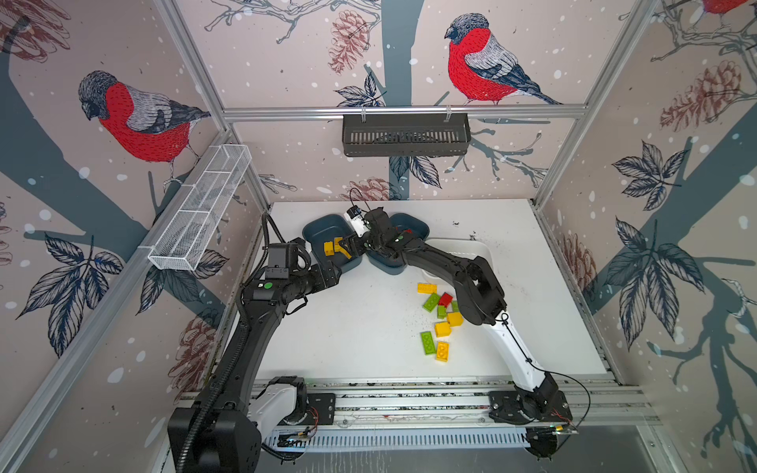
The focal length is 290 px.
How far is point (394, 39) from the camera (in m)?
0.84
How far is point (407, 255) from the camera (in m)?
0.74
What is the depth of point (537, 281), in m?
1.00
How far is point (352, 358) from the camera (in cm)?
83.7
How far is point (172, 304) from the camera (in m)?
0.78
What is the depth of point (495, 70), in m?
0.90
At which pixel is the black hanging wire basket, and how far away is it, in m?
(363, 135), 0.974 m
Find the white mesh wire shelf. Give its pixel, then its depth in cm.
(200, 205), 81.0 cm
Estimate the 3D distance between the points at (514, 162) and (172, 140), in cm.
115.9
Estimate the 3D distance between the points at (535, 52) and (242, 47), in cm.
86.6
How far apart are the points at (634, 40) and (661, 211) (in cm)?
48.9
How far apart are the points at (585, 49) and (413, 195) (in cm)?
74.5
